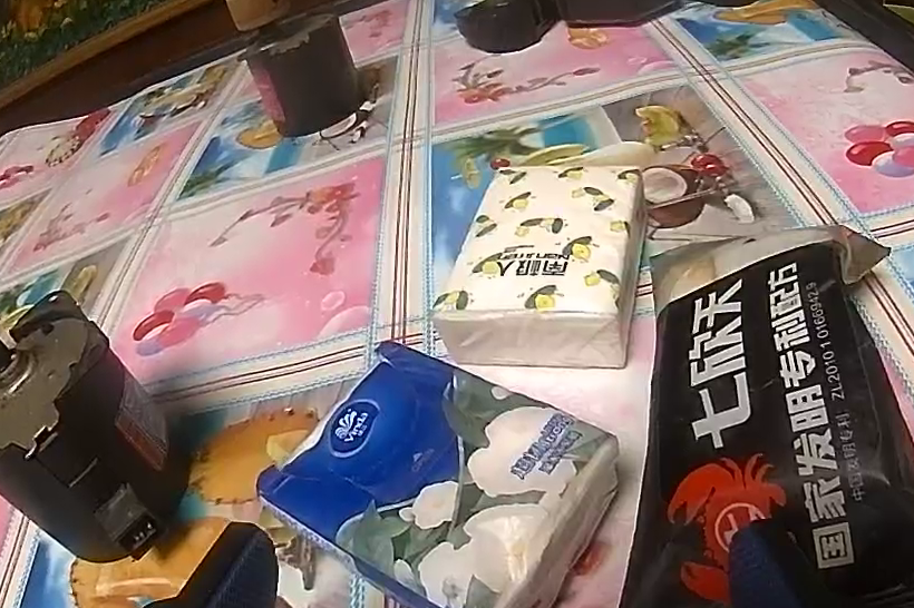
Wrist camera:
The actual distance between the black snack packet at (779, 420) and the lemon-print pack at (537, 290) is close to 8.4 cm.
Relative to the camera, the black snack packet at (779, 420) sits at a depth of 12.1 cm.
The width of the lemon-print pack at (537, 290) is 5.3 cm.
